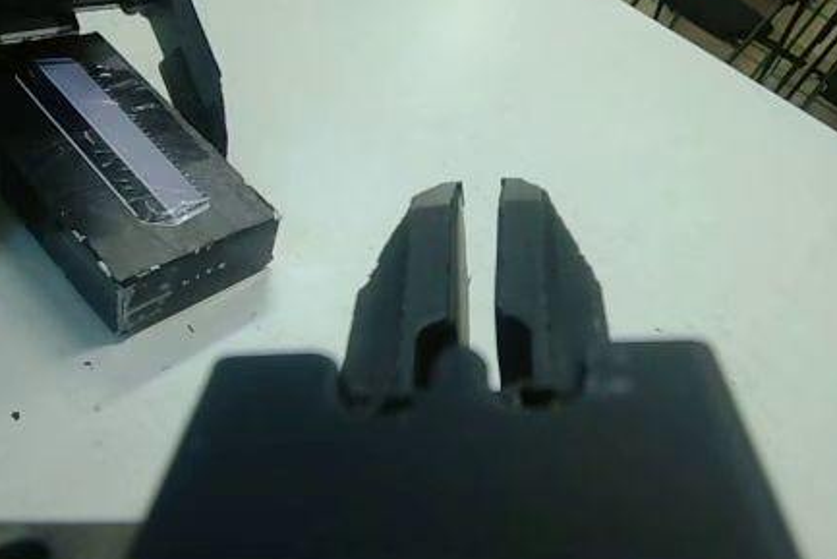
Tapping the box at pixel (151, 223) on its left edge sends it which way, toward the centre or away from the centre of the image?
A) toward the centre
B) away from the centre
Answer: A
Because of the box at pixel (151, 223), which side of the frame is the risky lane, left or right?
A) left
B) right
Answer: A
